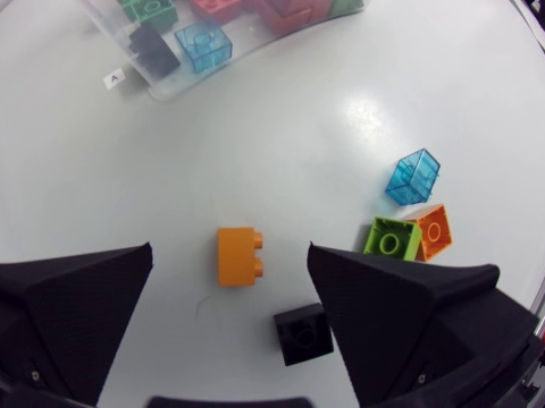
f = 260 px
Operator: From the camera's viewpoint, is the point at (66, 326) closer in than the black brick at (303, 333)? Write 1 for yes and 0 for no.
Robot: 1
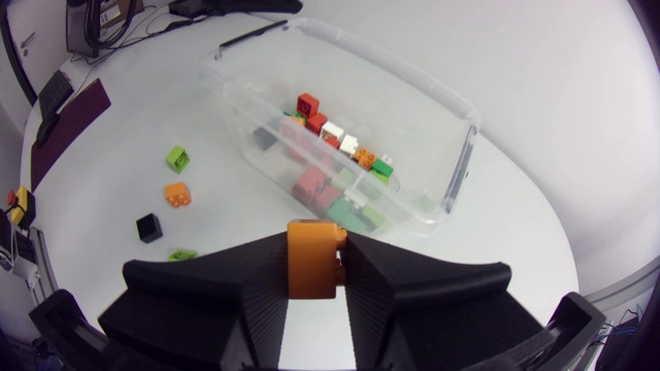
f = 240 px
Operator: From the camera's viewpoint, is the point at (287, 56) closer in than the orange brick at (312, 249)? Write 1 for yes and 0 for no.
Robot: 0
